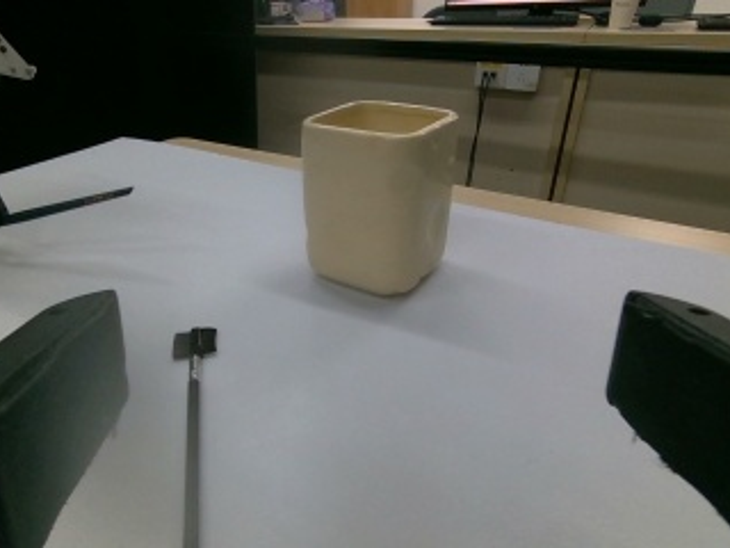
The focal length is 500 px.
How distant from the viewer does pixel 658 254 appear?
40.2 cm

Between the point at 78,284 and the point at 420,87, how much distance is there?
1.365 m

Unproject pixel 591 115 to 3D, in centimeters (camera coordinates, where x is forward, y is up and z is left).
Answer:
(138.7, 42.8, -60.7)

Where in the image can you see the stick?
[67, 206]

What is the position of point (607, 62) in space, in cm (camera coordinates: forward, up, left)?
(98.9, 40.6, -46.4)

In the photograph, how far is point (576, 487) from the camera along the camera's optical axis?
215 mm

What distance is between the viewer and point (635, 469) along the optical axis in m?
0.225

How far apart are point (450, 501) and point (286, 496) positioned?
0.068m

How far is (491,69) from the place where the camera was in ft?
4.621

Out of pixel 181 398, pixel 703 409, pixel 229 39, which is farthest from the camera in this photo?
pixel 229 39

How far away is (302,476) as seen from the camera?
21.3 centimetres

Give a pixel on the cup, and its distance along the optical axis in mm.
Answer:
(377,206), 297 mm

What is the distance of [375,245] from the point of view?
31.1cm

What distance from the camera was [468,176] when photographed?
157.6 cm

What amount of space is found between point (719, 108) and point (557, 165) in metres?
0.376

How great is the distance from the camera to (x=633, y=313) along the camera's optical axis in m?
0.087

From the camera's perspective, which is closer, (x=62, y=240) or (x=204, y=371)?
(x=204, y=371)

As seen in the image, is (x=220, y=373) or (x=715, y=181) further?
(x=715, y=181)

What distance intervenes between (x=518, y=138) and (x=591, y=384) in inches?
52.41
